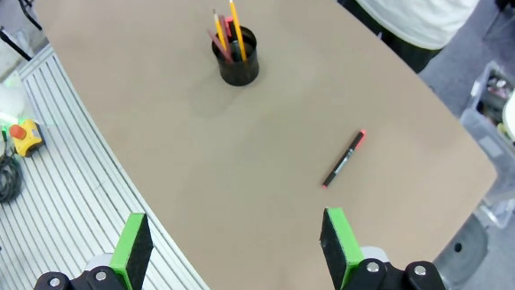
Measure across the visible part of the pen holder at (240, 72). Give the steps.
Real size ≈ 10.2 cm
Edge pixels: (231, 34), (247, 83)
Size in the image = √((247 - 231)² + (83 - 34)²) = 52 px
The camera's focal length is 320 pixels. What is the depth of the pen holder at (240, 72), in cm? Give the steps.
Depth = focal length · real size / size in the image = 320 · 10.2 / 52 = 62.8 cm
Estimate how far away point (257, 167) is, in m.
0.60
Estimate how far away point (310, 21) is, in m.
0.68
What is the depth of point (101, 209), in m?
0.75
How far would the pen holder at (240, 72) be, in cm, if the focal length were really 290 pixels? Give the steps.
Depth = focal length · real size / size in the image = 290 · 10.2 / 52 = 56.9 cm
